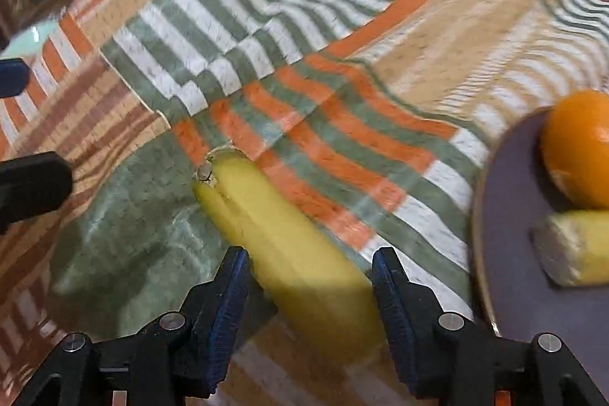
Would a line sliding down from the top of the photo reach the orange at (592, 141) before the long banana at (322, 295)?
yes
In the camera image, the orange at (592, 141) is present on which side of the long banana: right or left?
right
Which way would you flick the long banana, right or left from the camera's view, to widen its gap to the orange at (592, 141)?
left
To drag a selection box from the center of the long banana to the center of the orange at (592, 141) in top-origin pixel coordinates, would the y displacement be positive or negative?
negative
